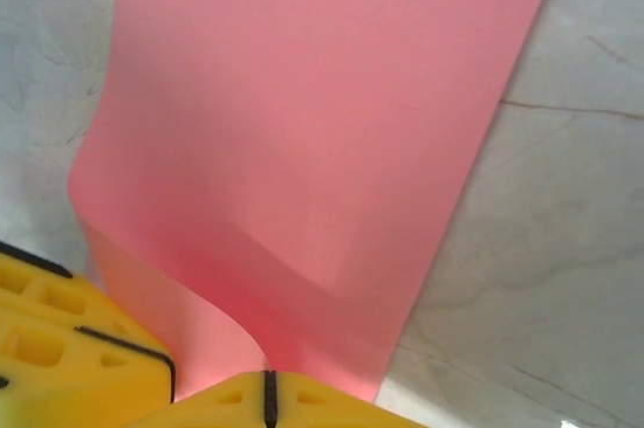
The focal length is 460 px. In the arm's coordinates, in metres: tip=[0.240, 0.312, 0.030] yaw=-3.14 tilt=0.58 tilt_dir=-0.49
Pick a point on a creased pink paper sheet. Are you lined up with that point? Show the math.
Creased pink paper sheet: pixel (301, 92)
Spot straight below the gripper: (314, 354)
Gap right in the picture ≈ -0.003 m
Gap up in the picture ≈ 0.061 m
Picture right, in the arm's axes = (cos(yaw), sin(yaw)) = (cos(-3.14), sin(-3.14)) = (-1.000, -0.002)
Picture up, in the arm's axes = (-sin(yaw), cos(yaw)) = (0.002, -1.000)
Move = gap right × picture right + gap up × picture up = -0.003 × (-1.000, -0.002) + 0.061 × (0.002, -1.000) = (0.003, -0.061) m
Target = tip + move = (0.240, 0.312) + (0.003, -0.061) = (0.243, 0.251) m
Distance to move = √(0.003² + (-0.061)²) = 0.061 m
Lined up (within 0.02 m)? 0.061 ≥ 0.02, so no
